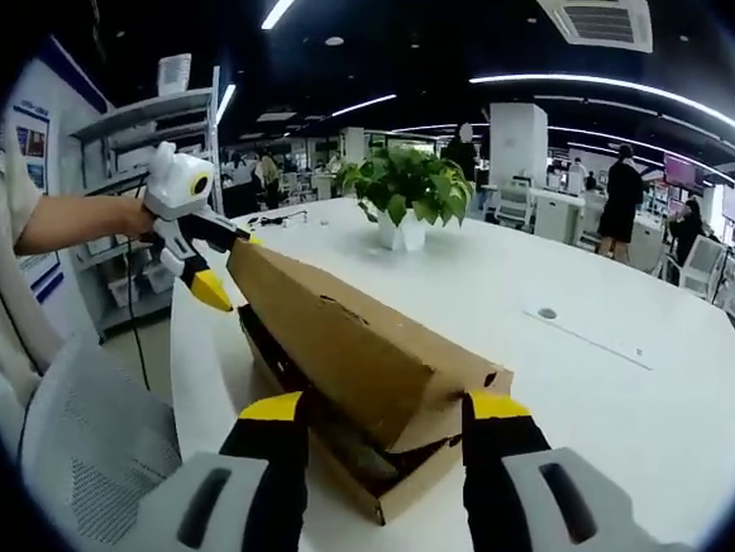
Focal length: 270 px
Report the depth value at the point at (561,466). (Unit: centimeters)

4

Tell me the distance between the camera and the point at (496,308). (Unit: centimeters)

46

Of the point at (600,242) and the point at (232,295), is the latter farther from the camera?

no

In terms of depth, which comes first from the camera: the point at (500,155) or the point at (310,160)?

point at (500,155)

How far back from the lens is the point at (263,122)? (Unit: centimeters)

561

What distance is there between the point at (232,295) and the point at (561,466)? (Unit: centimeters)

63

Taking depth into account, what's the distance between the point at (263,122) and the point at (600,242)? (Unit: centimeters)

717

